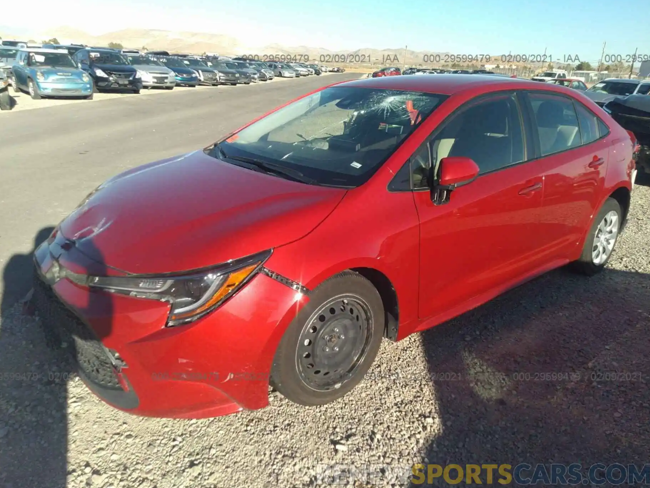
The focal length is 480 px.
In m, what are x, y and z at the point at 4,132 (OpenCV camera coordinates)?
(-7.21, -2.52, 10.79)

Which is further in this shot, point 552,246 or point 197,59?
point 197,59

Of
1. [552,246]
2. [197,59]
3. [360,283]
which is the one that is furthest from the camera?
[197,59]

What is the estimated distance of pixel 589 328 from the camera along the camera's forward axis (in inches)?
141

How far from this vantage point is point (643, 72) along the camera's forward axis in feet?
147

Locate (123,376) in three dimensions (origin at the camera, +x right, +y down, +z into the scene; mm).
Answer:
(-923, 605, 2190)

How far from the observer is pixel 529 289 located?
13.8 feet

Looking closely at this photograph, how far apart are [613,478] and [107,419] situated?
8.46 ft

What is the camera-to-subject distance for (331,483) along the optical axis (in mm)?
2255

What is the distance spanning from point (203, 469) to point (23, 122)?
42.1ft

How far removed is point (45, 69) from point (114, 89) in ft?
13.0

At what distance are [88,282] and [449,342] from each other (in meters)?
2.34

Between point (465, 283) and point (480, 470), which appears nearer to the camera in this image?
point (480, 470)

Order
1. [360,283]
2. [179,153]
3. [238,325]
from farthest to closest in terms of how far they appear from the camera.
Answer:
1. [179,153]
2. [360,283]
3. [238,325]

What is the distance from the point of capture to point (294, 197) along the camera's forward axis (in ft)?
8.44

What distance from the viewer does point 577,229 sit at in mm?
3951

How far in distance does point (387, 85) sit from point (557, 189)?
4.88 ft

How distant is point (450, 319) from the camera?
3294 mm

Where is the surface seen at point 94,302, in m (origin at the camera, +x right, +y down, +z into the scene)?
(-1.05, 0.26, 2.18)

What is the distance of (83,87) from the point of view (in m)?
17.0

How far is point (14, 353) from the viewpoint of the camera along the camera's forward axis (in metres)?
2.98

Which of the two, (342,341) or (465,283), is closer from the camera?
(342,341)

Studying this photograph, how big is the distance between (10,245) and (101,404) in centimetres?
269
